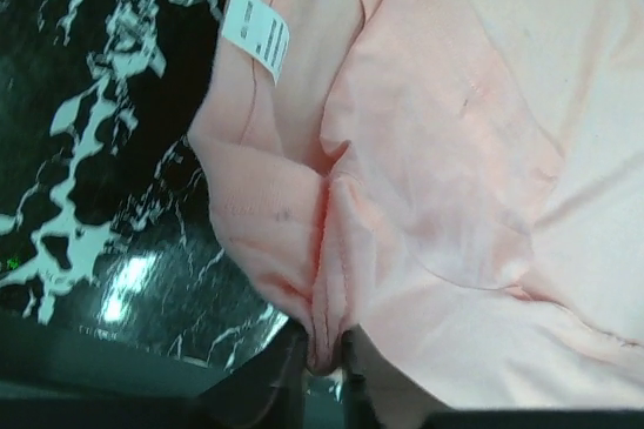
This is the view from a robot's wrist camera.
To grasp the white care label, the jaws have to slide left.
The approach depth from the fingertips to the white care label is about 5in.
